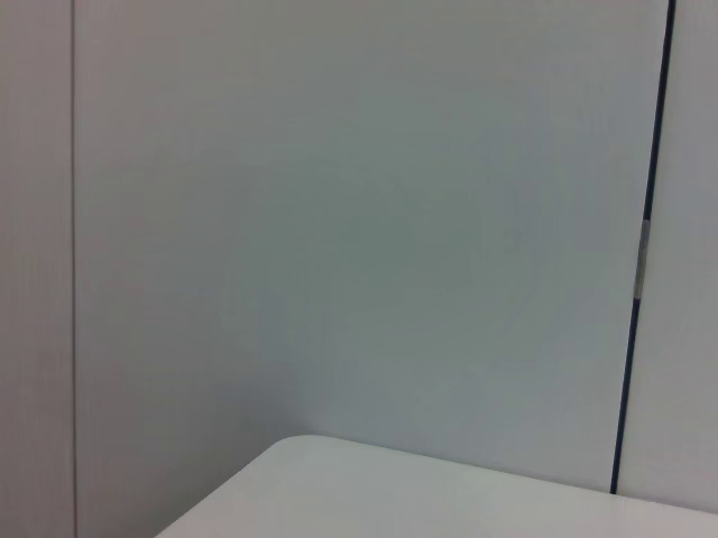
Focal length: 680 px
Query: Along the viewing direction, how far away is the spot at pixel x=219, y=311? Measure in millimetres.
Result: 487 millimetres
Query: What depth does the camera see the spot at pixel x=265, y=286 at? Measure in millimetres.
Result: 470 millimetres
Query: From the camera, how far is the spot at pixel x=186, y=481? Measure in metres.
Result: 0.524 metres
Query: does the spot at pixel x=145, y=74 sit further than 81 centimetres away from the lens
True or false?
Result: false
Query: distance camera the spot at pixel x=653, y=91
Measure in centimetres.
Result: 37.3 centimetres
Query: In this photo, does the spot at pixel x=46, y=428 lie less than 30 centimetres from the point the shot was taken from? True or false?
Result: false
